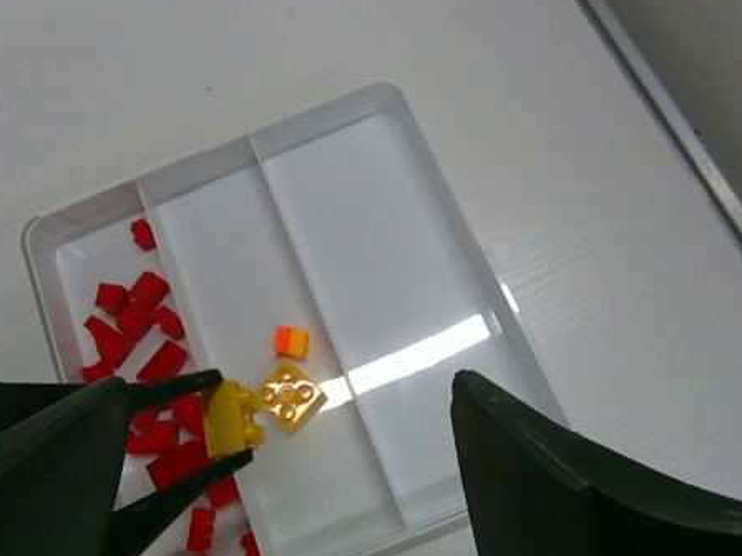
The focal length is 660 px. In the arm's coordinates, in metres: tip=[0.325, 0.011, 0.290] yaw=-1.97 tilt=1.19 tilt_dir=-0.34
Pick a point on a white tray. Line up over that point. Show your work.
White tray: pixel (321, 224)
Where the gripper would land: (363, 465)
Offset right in the image: about -0.023 m
Offset up in the image: about 0.155 m
Image right, in the arm's axes = (cos(yaw), sin(yaw)) = (cos(-1.97), sin(-1.97)) = (-0.389, -0.921)
Image up, in the arm's axes = (-sin(yaw), cos(yaw)) = (0.921, -0.389)
Move = offset right * image right + offset up * image up = -0.023 * (-0.389, -0.921) + 0.155 * (0.921, -0.389) = (0.152, -0.039) m
Goal = tip + move = (0.325, 0.011) + (0.152, -0.039) = (0.477, -0.028) m
Length of the move = sqrt(0.152^2 + (-0.039)^2) = 0.157 m
Lined up before moving (within 0.02 m)? 0.157 >= 0.02, so no
